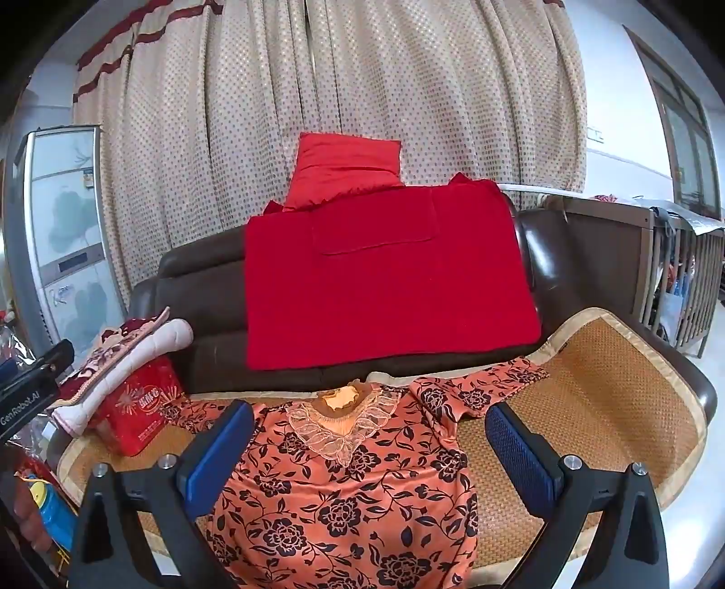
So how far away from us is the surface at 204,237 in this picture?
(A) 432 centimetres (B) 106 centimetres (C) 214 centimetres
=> B
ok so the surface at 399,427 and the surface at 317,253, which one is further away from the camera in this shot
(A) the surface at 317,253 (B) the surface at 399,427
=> A
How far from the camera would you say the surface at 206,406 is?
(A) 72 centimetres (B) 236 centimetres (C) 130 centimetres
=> A
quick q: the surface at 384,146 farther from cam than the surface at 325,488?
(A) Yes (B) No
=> A
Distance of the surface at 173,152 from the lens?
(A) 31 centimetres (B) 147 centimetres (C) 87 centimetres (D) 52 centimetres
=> C
